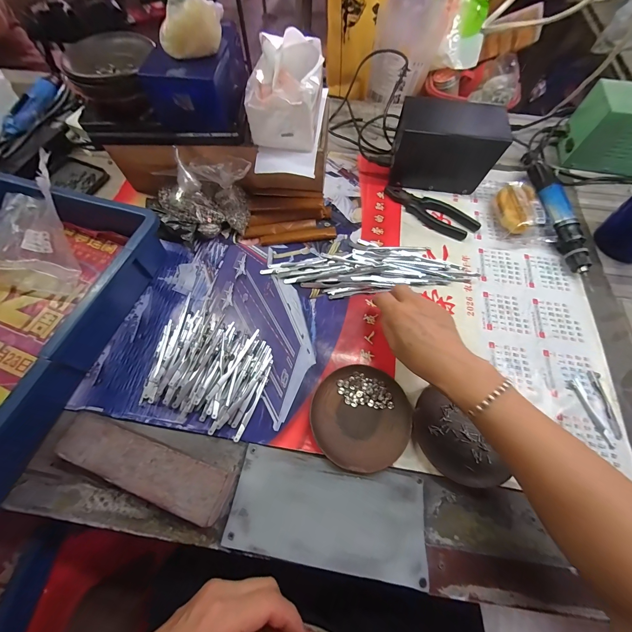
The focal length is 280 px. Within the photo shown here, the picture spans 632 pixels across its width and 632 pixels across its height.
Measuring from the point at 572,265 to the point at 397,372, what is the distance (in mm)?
338

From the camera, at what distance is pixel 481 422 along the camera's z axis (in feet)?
0.813

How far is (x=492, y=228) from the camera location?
0.479m

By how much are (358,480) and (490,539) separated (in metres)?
0.145

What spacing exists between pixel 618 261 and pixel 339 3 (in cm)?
65.6

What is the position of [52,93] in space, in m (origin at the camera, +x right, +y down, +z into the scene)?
(-0.569, -0.480, 0.598)

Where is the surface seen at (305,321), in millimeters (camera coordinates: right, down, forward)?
(-14, 8, 396)

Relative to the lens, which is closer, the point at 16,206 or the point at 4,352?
the point at 4,352

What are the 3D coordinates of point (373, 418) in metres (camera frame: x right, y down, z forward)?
(0.069, 0.123, 0.333)

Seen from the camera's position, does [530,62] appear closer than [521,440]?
No

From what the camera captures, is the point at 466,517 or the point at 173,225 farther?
the point at 173,225

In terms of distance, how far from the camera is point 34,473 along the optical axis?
1.034 feet

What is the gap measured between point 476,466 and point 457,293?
0.762 ft

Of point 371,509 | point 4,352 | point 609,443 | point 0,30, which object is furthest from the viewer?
point 0,30

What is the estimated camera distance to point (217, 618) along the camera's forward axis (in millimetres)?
200

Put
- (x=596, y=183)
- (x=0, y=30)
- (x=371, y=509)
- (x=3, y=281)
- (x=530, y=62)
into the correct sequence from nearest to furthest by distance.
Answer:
1. (x=371, y=509)
2. (x=3, y=281)
3. (x=596, y=183)
4. (x=0, y=30)
5. (x=530, y=62)

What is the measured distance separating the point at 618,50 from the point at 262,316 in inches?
47.11

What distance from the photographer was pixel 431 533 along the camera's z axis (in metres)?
0.290

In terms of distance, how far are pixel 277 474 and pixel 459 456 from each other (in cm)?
20.6

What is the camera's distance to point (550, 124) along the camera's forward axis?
56.3 centimetres

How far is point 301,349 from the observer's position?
377mm

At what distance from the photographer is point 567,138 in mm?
537

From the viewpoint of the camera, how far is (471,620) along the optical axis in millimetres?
365
